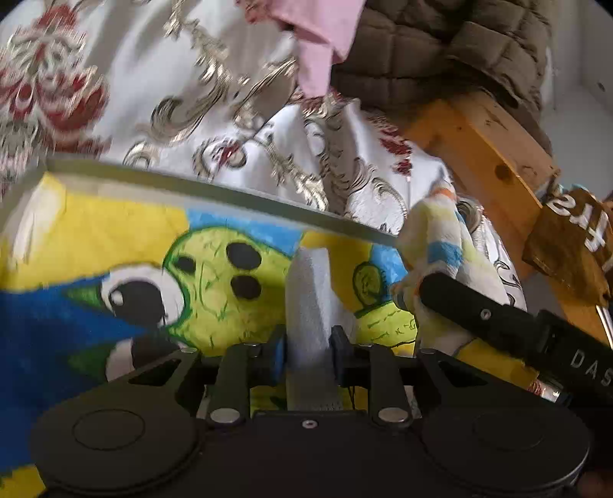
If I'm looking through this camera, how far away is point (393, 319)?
230 millimetres from the camera.
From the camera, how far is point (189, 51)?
I'd say 167 millimetres.
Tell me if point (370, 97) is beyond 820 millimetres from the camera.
no
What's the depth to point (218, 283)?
Roughly 168 millimetres from the viewpoint.
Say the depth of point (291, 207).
Looks like 203 millimetres.
